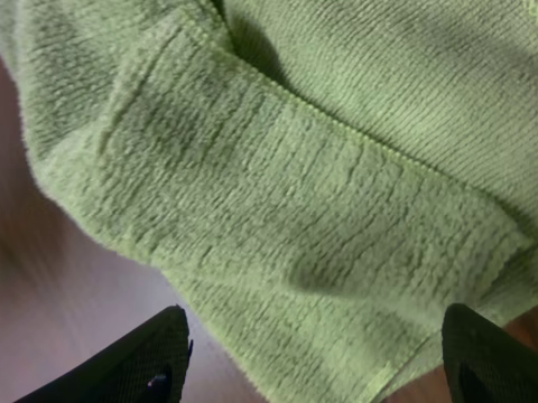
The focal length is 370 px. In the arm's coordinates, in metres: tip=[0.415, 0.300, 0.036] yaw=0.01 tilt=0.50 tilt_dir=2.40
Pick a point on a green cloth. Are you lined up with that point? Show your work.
Green cloth: at (364, 161)
Where the gripper would land: (341, 297)
Offset right in the image ≈ 0.005 m
Offset up in the image ≈ 0.045 m
Image right, in the arm's axes = (cos(yaw), sin(yaw)) = (cos(0.01), sin(0.01)) = (1.000, 0.010)
Image up, in the arm's axes = (-sin(yaw), cos(yaw)) = (-0.010, 1.000)
Move = offset right · image right + offset up · image up = 0.005 · (1.000, 0.010) + 0.045 · (-0.010, 1.000) = (0.005, 0.045) m
Goal = tip + move = (0.415, 0.300) + (0.005, 0.045) = (0.420, 0.345) m
Distance to move = √(0.005² + 0.045²) = 0.045 m
Lined up (within 0.02 m)? 0.045 ≥ 0.02, so no
